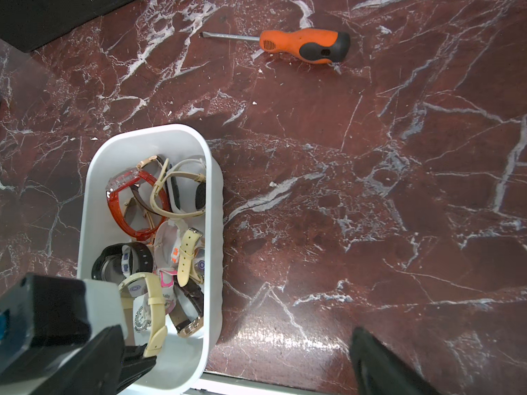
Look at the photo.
<question>Give me the side offset to the white storage box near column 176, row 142, measured from the fingertips.
A. left 7 cm
B. right 7 cm</question>
<answer>A. left 7 cm</answer>
<question>would 48 cm of forward travel leave the gripper short of the white storage box
A. No
B. Yes</question>
<answer>A. No</answer>
<question>Based on the wrist camera image, which vertical direction must the end effector shift to point directly at the white storage box?
A. up
B. down</question>
<answer>A. up</answer>
